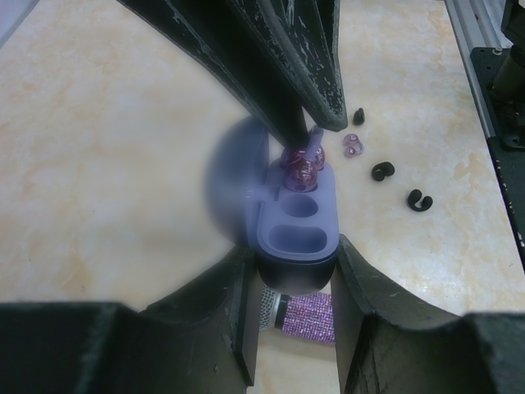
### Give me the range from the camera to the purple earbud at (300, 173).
128 mm, roughly.

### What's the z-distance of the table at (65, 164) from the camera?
About 443 mm from the camera.

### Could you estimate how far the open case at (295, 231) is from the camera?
It's 115 mm away.

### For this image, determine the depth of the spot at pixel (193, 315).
Close to 68 mm.

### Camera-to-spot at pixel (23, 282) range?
Roughly 366 mm.

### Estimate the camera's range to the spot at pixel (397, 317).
66 mm or so.

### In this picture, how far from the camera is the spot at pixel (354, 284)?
Its depth is about 89 mm.

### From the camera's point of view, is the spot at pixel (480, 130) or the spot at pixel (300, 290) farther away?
I'd go with the spot at pixel (480, 130).

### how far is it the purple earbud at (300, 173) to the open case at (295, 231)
Close to 24 mm.

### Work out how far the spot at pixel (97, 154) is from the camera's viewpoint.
It's roughly 450 mm from the lens.

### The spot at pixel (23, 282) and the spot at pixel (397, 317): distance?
Roughly 401 mm in a straight line.

